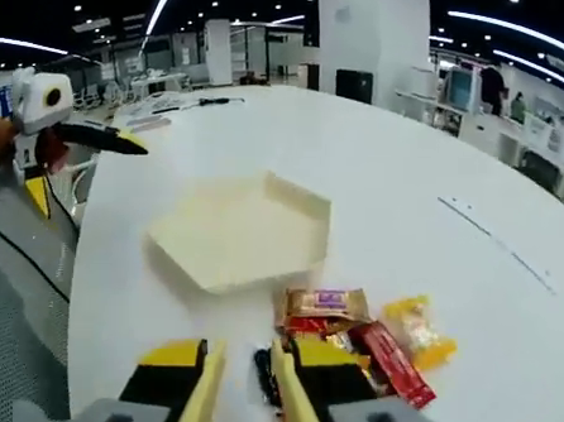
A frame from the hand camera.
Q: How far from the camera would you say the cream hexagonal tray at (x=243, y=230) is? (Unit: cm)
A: 32.5 cm
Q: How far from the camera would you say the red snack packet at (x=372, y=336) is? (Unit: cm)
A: 18.9 cm
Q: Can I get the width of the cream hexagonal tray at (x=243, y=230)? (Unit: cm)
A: 20.6 cm
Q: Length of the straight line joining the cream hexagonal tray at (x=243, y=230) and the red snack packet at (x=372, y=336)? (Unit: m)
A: 0.194 m
